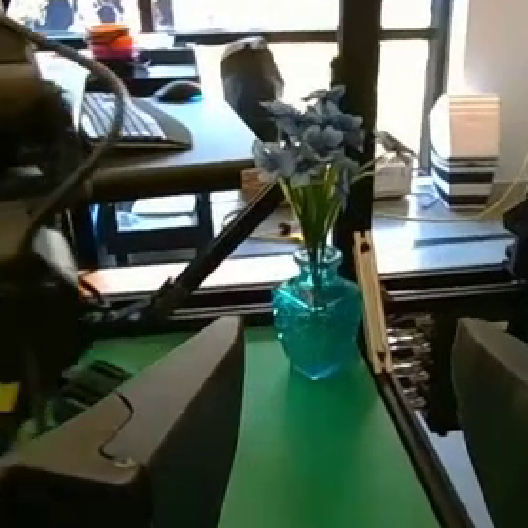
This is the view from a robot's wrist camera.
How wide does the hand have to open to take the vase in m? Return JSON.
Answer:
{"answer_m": 0.083}
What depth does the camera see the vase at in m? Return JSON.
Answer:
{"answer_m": 0.580}
